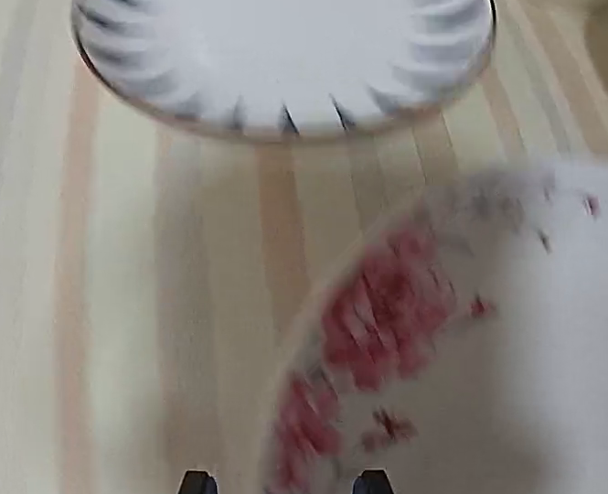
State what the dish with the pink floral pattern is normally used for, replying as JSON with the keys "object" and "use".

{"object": "floral plate", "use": "serving or eating food"}

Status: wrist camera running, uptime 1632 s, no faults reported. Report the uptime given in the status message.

1632 s

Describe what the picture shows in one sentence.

Two patterned dishes, one with dark petal-like marks around its rim and one with pink flowers, sit on a striped cloth, with two dark gripper tips at the bottom edge.

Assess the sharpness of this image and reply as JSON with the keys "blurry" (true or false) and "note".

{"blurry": true, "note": "The image is soft, with visible blur on the dish at the lower right."}

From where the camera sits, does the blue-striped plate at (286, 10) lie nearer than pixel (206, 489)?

no

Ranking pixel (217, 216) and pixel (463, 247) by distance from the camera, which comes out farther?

pixel (217, 216)

